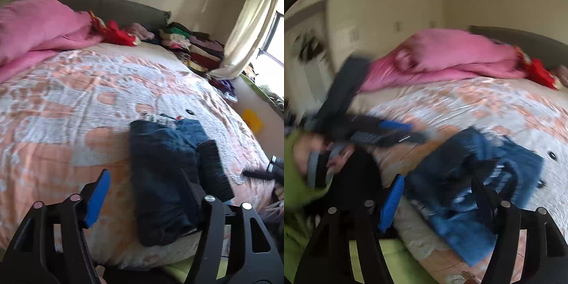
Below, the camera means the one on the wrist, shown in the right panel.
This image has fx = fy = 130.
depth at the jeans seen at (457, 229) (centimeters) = 15.9
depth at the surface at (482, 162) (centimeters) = 18.2
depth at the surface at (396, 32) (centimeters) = 171.8
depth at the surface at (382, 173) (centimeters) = 30.3
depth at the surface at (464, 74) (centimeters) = 68.6
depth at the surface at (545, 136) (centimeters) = 26.6
